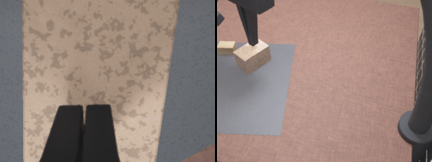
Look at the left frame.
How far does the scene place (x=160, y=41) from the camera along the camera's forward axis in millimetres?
136

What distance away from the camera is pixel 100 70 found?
14.1 cm

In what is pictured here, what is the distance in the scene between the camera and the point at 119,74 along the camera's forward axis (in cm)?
14.2

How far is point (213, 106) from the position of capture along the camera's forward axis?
8.33 inches
